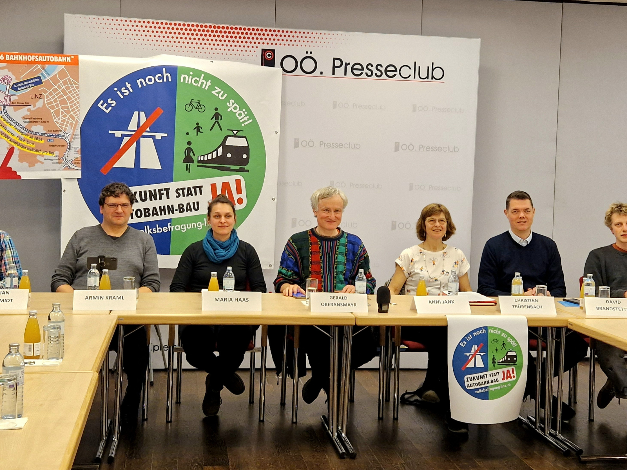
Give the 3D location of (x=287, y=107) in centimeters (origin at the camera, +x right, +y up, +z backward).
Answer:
(-19, 92, -485)

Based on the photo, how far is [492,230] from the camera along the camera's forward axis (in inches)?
204

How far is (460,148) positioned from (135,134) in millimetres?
2315

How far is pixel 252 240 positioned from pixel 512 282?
1.96m

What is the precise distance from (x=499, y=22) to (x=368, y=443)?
3376mm

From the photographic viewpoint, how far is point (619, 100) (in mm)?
5253

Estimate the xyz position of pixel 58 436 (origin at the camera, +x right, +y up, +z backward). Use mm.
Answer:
(-543, -431, -1447)

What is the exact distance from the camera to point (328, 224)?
149 inches

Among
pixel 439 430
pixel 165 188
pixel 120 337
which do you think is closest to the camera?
pixel 120 337

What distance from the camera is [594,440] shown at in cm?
346

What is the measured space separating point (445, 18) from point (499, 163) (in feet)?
3.84

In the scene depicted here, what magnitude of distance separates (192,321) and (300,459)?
2.70ft

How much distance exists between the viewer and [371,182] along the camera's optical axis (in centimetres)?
491

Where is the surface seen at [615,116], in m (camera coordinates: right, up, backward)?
(2.36, 0.92, -5.26)

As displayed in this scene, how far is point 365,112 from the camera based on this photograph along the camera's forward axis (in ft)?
16.0

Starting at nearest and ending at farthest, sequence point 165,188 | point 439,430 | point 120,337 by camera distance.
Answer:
point 120,337 → point 439,430 → point 165,188

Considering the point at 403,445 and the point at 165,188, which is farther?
the point at 165,188

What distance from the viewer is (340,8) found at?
4948 mm

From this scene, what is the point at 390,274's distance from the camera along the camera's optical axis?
501 centimetres

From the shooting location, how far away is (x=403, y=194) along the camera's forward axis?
4.94m

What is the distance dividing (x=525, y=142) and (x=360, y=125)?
1.33m

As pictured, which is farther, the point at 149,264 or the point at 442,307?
the point at 149,264
